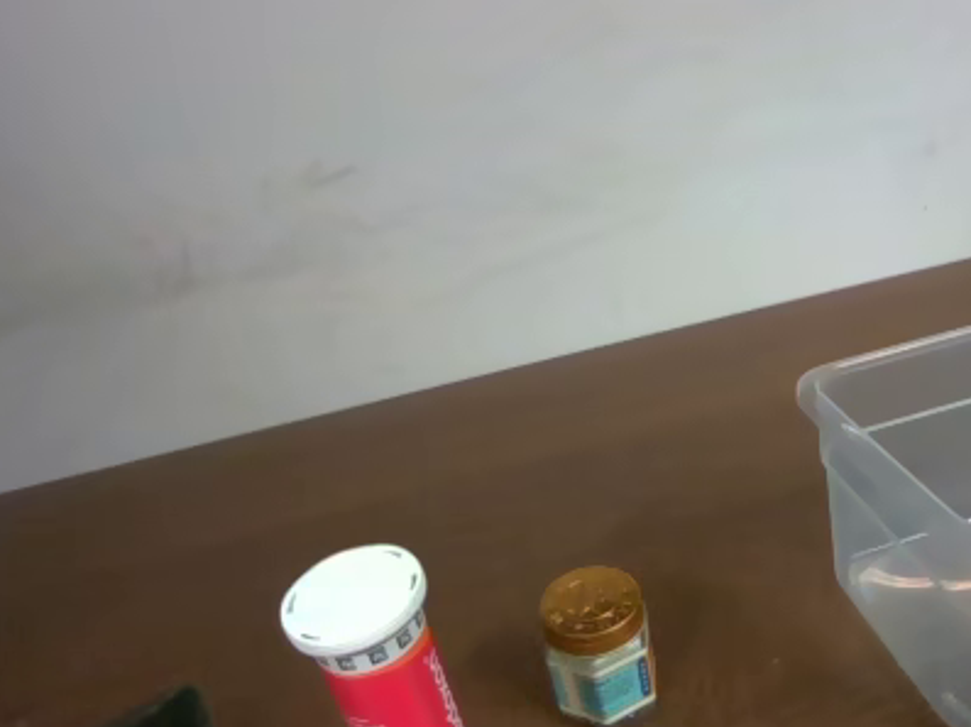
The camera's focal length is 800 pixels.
Q: After a 90-degree clockwise rotation of the image, is the white cap @ 355,596 positioned above or below the small amber jar @ 590,608?
A: above
Q: Would a hand coming straight in from the left edge of the frame pass the white cap @ 355,596's horizontal position before reaching the small amber jar @ 590,608's?
A: yes
Q: If this photo were converted to a disparity image with closer points shown lighter, which would be darker, the white cap @ 355,596 or the small amber jar @ 590,608?
A: the small amber jar
